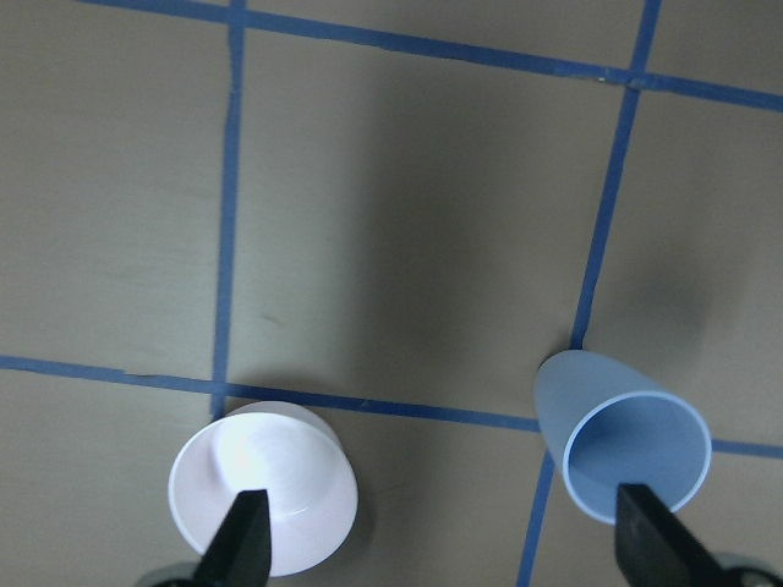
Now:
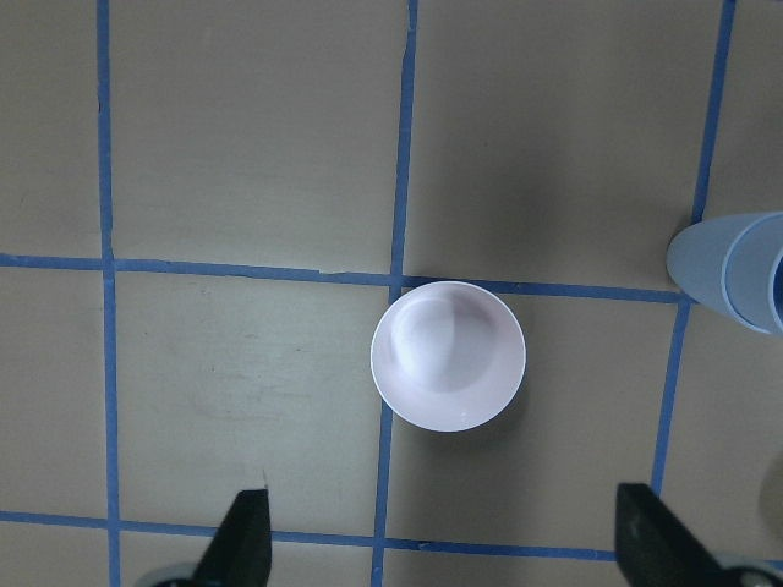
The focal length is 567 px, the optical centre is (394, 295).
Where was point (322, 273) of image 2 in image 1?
[127, 373]
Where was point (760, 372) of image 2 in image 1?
hidden
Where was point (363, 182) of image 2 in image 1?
[177, 272]
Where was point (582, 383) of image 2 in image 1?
[435, 513]
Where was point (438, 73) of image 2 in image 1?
[271, 148]
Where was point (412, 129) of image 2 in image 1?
[238, 212]
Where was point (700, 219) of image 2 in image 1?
[579, 343]
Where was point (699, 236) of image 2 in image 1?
[564, 380]
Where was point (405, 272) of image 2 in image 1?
[230, 379]
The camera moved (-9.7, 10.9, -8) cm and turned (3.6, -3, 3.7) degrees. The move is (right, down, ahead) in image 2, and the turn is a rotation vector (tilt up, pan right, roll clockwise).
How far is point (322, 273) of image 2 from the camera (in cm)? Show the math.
Match in image 1: (127, 373)
Lens distortion: small
With the camera's turn undone = (127, 373) rotated by (-3.6, 3, -3.7) degrees = (166, 423)
Disparity in x = 166 − 322 = -156 px
Pixels from centre = 166 − 394 = -228 px
Depth = (focal length × move right − pixels from centre × move ahead) / disparity = (567 × (-9.7) − (-228) × (-8)) / (-156) = (-5499.9 − 1824) / (-156) = -7323.9 / (-156) = 46.9 cm
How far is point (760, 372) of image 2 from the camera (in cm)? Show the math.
Match in image 1: hidden, so can't triangulate
Estimated depth ≈ 47.9 cm
